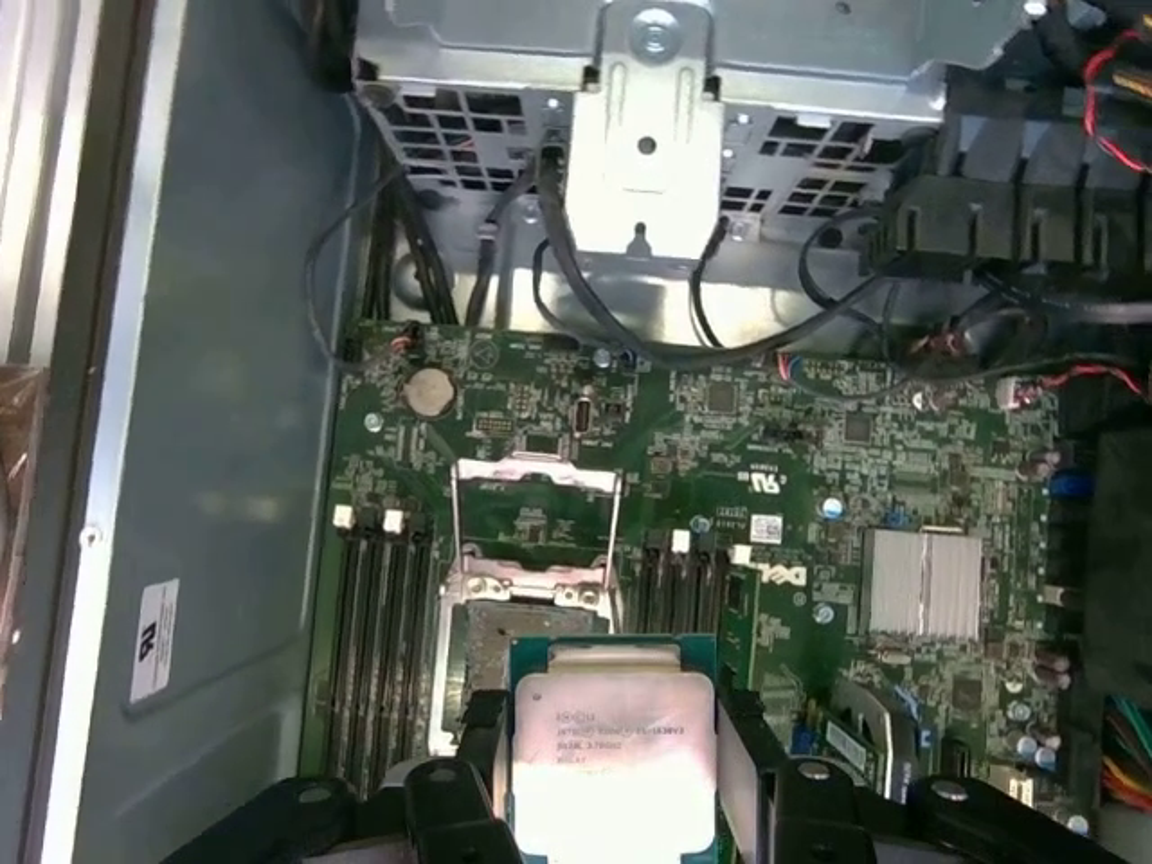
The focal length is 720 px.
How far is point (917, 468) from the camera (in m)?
0.298
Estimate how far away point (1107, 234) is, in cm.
23.0
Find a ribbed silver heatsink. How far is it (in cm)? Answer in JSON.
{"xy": [924, 585], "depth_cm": 28.5}
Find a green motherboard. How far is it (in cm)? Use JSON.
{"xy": [810, 450], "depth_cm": 30.0}
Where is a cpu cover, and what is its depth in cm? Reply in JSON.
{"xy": [533, 472], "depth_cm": 30.0}
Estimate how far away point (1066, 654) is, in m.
0.284
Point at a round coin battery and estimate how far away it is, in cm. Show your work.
Position in the image: (427, 387)
Opposite edges: (413, 409), (447, 374)
Size in pixels = √((447 − 413)² + (409 − 374)²) = 49 px
Physical size ≈ 2.0 cm
Depth = focal length × physical size ÷ size in pixels = 720 × 2.0 ÷ 49 = 29.4 cm
